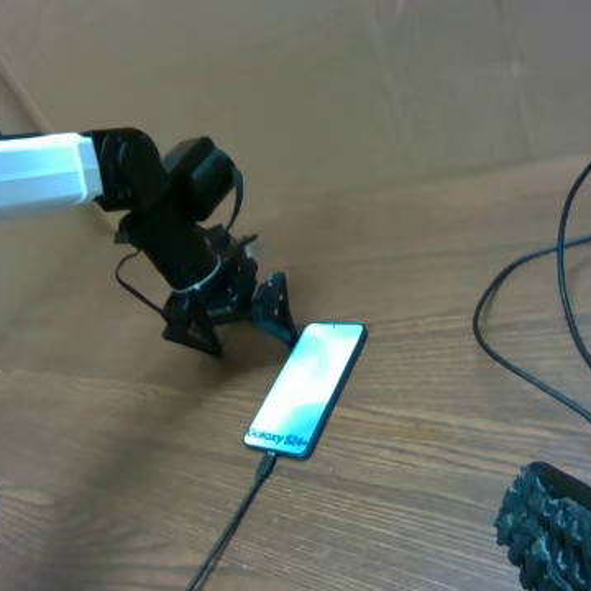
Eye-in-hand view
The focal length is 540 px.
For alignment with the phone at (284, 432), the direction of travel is right.
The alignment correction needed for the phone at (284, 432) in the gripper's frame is 21 millimeters to the right and 249 millimeters down.
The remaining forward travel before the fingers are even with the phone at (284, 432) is 320 millimeters.
